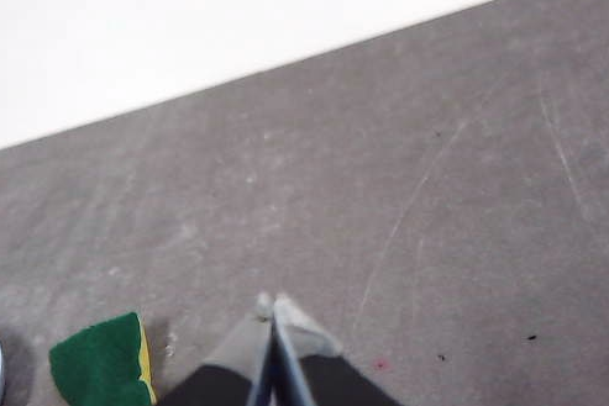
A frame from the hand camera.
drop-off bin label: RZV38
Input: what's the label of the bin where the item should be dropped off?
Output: the drop-off bin is labelled RZV38.
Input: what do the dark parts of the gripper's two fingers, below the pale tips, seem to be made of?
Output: they look like dark plastic or rubber.
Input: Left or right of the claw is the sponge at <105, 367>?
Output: left
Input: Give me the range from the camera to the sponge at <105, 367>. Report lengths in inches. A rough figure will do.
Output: 15
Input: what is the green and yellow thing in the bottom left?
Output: a kitchen sponge
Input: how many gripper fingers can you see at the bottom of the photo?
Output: two
